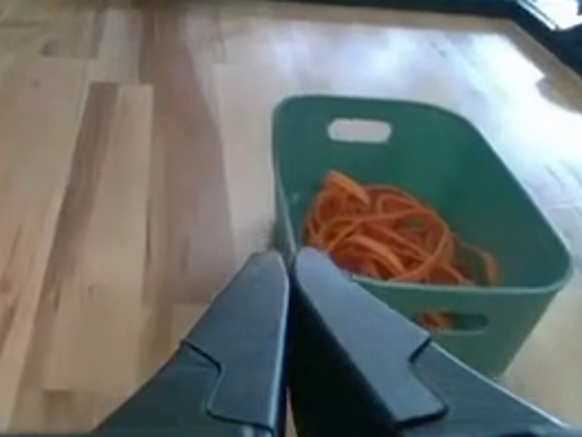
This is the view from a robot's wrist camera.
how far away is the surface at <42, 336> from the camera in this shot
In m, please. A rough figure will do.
0.29
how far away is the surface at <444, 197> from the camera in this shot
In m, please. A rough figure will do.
0.38
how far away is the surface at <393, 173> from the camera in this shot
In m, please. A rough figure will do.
0.39
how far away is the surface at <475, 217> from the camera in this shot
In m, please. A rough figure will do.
0.36
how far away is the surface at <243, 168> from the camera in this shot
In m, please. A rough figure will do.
0.42
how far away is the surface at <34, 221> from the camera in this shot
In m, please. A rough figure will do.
0.35
